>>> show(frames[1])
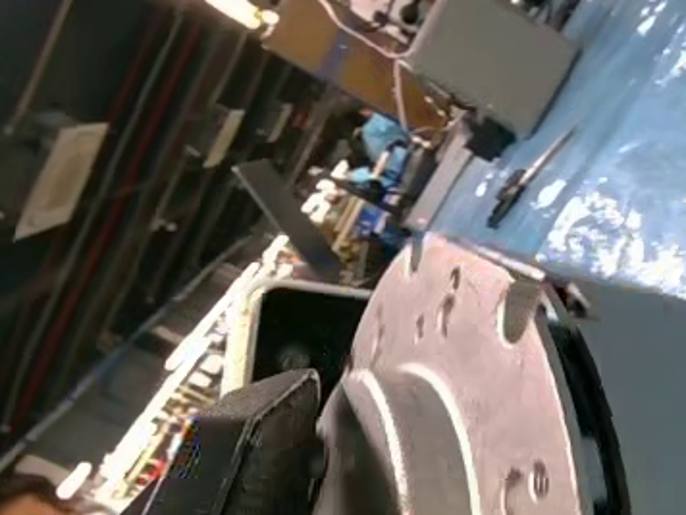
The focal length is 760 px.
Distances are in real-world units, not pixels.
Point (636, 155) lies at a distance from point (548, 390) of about 46.5 cm.
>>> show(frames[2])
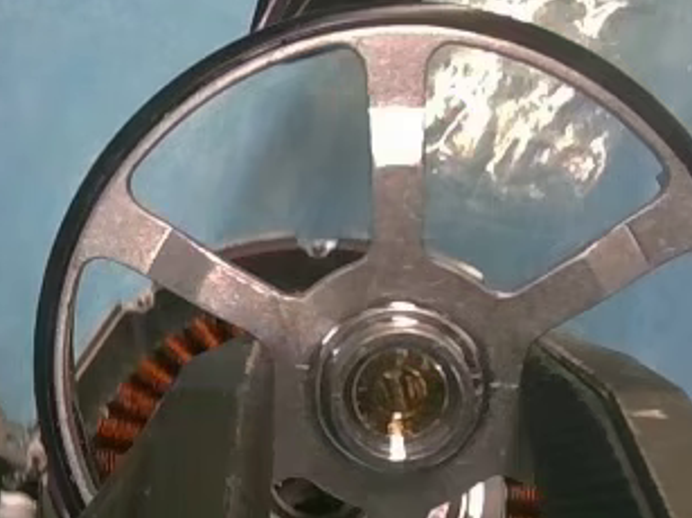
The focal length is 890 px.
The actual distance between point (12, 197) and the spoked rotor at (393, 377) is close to 14.7 cm.
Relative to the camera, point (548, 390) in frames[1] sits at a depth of 6.7 cm.
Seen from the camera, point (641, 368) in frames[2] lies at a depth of 8.4 cm.
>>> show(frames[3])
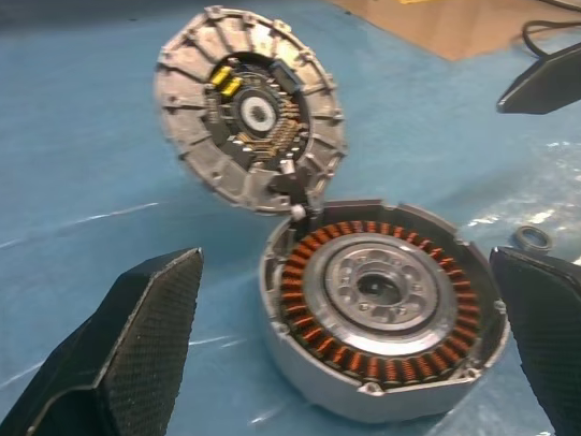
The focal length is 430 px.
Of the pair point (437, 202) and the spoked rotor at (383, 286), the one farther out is point (437, 202).
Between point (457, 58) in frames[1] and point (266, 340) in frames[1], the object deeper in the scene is point (457, 58) in frames[1].
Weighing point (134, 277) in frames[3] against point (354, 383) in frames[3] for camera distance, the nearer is point (134, 277) in frames[3].
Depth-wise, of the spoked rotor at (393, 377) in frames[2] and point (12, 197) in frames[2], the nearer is the spoked rotor at (393, 377) in frames[2].
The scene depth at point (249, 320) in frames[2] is 9.5 cm.
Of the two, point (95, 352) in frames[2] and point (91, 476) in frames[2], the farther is point (95, 352) in frames[2].
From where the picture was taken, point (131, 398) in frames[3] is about 6.5 cm away.
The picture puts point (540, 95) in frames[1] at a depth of 84.5 cm.
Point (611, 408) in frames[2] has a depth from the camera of 7.5 cm.
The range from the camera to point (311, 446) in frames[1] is 9.7 cm.
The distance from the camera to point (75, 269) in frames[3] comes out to 19.0 cm.
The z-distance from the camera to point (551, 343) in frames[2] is 9.2 cm.
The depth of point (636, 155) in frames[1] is 49.0 cm.
